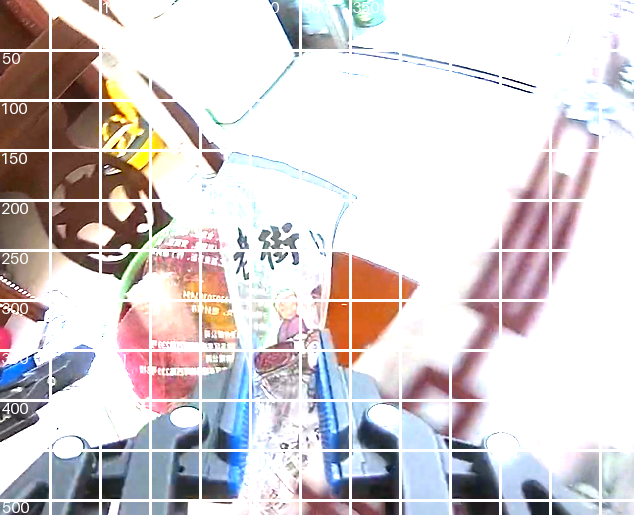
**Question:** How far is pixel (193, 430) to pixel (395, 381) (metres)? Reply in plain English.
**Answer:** The actual distance between pixel (193, 430) and pixel (395, 381) is close to 0.166 metres.

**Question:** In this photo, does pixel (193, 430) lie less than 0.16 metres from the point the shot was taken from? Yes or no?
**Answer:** yes

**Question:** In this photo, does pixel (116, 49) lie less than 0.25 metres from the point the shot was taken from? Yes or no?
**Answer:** no

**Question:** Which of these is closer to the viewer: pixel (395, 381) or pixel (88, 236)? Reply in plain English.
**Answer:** Weighing pixel (395, 381) against pixel (88, 236) for camera distance, the nearer is pixel (395, 381).

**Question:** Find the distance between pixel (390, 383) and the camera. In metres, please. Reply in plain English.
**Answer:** Pixel (390, 383) appears at a camera distance of 0.219 metres.

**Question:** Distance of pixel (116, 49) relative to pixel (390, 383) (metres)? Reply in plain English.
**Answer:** The 3D distance between pixel (390, 383) and pixel (116, 49) comes to 0.475 metres.

